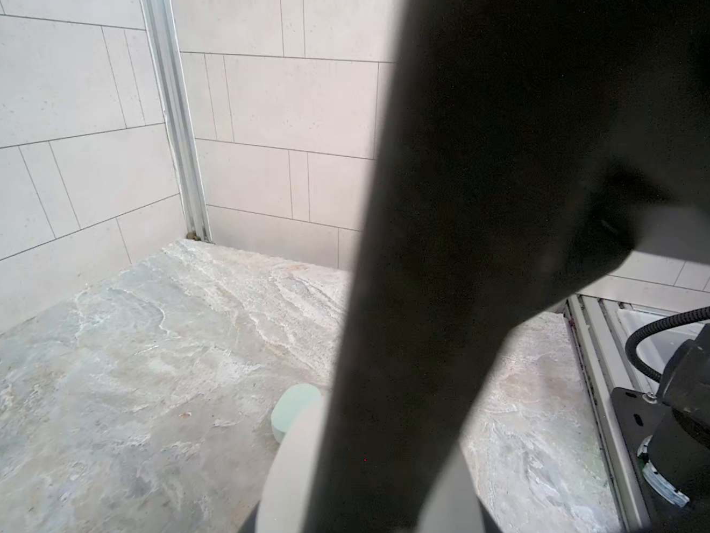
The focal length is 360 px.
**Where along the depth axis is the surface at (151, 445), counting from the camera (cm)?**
Roughly 34.6 centimetres

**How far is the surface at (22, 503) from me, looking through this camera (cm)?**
Roughly 30.0 centimetres

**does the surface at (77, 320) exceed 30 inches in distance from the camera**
No

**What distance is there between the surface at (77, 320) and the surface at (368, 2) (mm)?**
Roughly 574 millimetres

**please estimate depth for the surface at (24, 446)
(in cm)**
Roughly 34.6 centimetres

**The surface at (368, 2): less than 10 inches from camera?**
No

